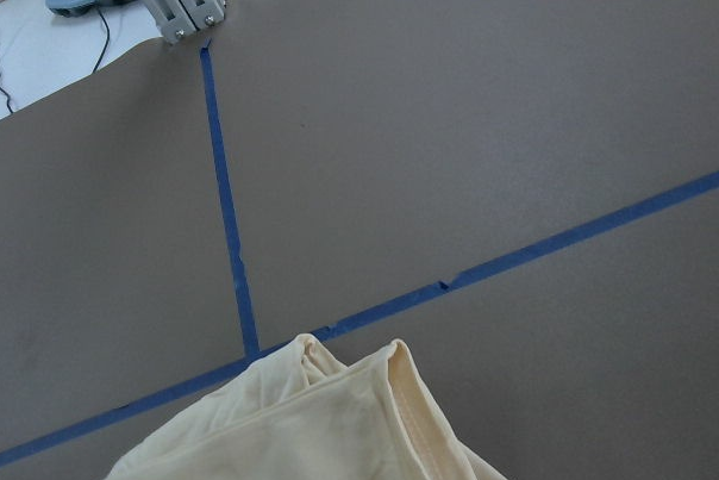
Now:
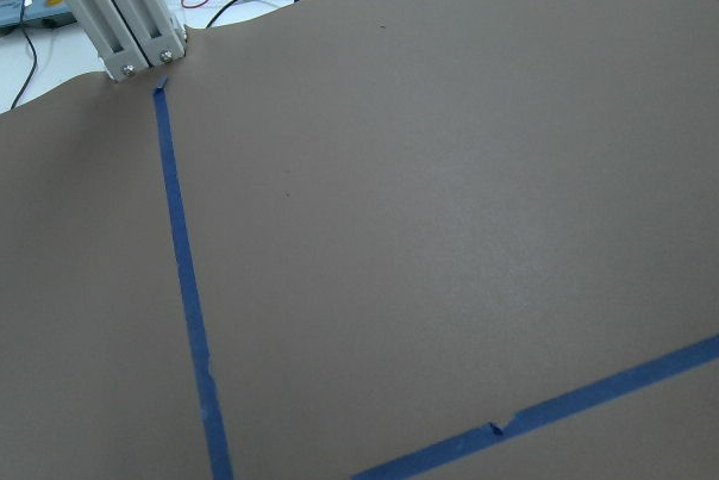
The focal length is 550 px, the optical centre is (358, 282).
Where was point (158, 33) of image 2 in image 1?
[202, 1]
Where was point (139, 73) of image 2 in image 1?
[189, 36]
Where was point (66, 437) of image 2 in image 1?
[139, 306]
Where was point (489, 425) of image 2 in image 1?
[439, 283]
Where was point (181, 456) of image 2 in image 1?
[219, 314]
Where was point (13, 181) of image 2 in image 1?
[95, 129]
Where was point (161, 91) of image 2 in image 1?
[206, 49]
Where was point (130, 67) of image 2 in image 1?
[181, 31]
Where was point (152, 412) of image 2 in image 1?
[199, 287]
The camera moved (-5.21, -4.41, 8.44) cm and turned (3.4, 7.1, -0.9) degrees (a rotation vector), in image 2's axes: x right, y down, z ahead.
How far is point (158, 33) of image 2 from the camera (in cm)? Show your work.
Same point in image 1: (202, 1)
Lens distortion: small
With the camera's turn undone = (202, 1) rotated by (-3.4, -7.1, 0.9) degrees = (135, 27)
Disparity in x = 135 - 158 = -23 px
Pixels from centre = 135 - 358 = -223 px
Depth = (focal length * move right - pixels from centre * move ahead) / disparity = (550 * (-5.21) - (-223) * 8.44) / (-23) = (-2865.5 - (-1882.12)) / (-23) = -983.38 / (-23) = 42.8 cm
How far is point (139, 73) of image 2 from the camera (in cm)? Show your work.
Same point in image 1: (189, 36)
Lens distortion: small
With the camera's turn undone = (189, 36) rotated by (-3.4, -7.1, 0.9) degrees = (120, 61)
Disparity in x = 120 - 139 = -19 px
Pixels from centre = 120 - 358 = -238 px
Depth = (focal length * move right - pixels from centre * move ahead) / disparity = (550 * (-5.21) - (-238) * 8.44) / (-19) = (-2865.5 - (-2008.72)) / (-19) = -856.78 / (-19) = 45.1 cm
